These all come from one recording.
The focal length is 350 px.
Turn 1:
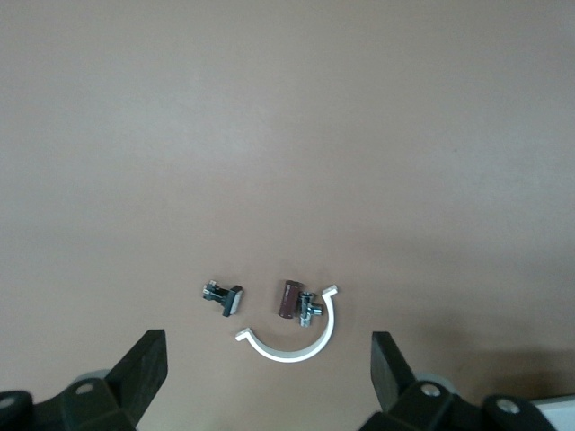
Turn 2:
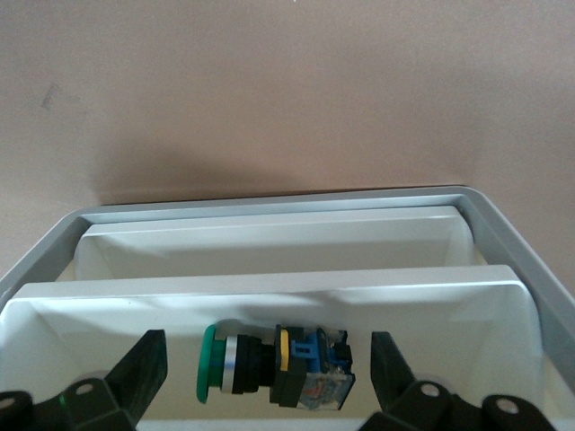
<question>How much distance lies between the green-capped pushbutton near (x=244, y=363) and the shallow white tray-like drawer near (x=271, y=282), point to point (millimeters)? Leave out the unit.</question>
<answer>43</answer>
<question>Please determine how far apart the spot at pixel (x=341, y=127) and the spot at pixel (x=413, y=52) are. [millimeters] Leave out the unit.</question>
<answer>55</answer>
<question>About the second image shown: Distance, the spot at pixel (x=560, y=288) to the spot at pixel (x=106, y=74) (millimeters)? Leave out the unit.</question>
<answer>259</answer>
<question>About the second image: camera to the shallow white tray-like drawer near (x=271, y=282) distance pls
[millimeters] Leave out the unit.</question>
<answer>172</answer>
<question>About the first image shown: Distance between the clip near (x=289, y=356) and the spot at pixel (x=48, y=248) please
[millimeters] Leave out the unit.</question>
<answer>485</answer>
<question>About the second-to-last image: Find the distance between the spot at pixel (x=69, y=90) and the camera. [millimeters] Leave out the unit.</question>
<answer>599</answer>
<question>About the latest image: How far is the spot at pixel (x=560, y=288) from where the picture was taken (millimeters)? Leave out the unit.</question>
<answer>154</answer>
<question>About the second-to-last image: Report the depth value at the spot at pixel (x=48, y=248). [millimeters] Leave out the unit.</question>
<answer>637</answer>
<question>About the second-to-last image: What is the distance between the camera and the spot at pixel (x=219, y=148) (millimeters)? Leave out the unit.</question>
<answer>596</answer>
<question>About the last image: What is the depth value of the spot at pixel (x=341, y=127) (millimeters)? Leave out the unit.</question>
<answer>213</answer>
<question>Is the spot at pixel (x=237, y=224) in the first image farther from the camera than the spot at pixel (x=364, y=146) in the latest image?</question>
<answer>Yep</answer>
